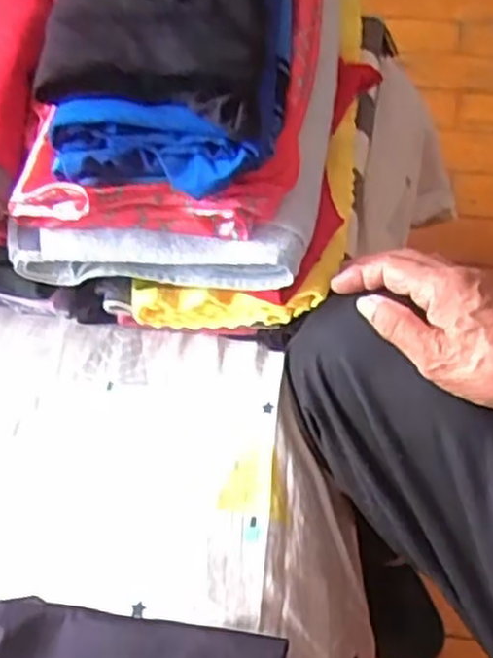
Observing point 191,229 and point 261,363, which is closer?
point 191,229

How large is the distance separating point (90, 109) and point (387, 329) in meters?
0.236

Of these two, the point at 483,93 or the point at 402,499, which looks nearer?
the point at 402,499

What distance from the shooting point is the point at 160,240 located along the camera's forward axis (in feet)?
1.757

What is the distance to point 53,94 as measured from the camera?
515 millimetres

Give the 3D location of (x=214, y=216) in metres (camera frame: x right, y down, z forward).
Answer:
(-0.021, -0.073, 0.520)

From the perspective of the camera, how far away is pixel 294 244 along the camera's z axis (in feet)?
1.723

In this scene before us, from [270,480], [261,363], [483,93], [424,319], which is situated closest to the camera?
[424,319]

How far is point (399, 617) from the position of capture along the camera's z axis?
78.8 cm

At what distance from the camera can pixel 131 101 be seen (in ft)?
1.656

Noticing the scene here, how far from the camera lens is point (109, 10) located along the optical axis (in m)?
0.528

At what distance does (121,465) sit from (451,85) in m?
1.058

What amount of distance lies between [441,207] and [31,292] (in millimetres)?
589

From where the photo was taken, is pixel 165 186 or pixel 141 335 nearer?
pixel 165 186

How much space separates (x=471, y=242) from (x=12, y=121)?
0.799 m

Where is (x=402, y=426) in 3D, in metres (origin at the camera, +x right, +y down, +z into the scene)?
(0.101, 0.064, 0.492)

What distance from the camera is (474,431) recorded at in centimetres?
47.5

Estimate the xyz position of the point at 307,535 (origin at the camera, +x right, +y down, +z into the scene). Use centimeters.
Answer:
(4.4, 14.7, 53.2)

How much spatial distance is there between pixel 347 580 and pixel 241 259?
0.802 ft

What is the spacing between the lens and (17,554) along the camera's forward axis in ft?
1.697

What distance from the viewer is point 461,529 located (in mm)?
483

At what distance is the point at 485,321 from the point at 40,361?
34.0 cm

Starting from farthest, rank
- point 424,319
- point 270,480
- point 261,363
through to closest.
1. point 261,363
2. point 270,480
3. point 424,319
